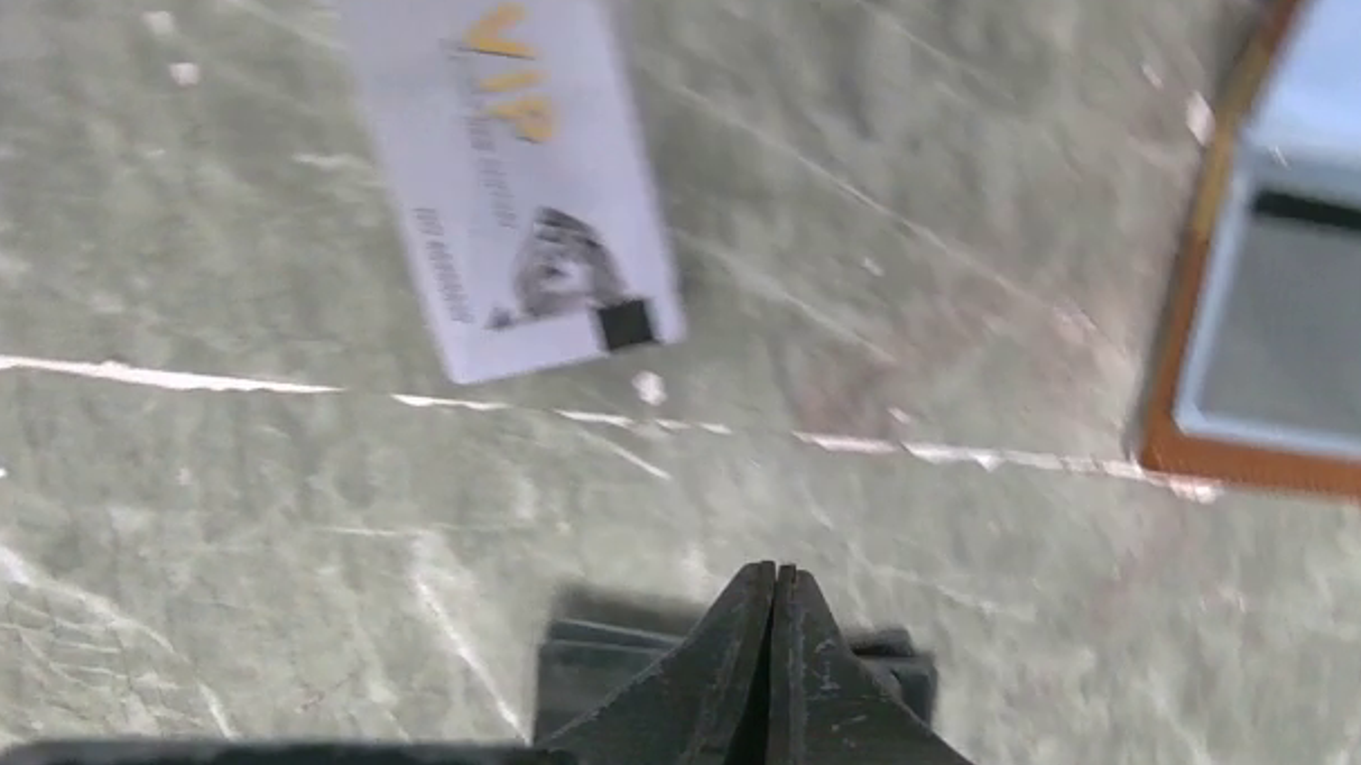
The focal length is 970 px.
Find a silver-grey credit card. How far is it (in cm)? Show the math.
Location: (480, 10)
Endpoints: (380, 160), (632, 107)
Apparent size = √((632 − 380)² + (160 − 107)²) = 258 px
Physical size ≈ 5.4 cm
Distance = focal length × physical size ÷ apparent size = 970 × 5.4 ÷ 258 = 20.3 cm
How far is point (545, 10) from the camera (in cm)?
19.6
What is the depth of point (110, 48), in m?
0.209
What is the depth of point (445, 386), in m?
0.234
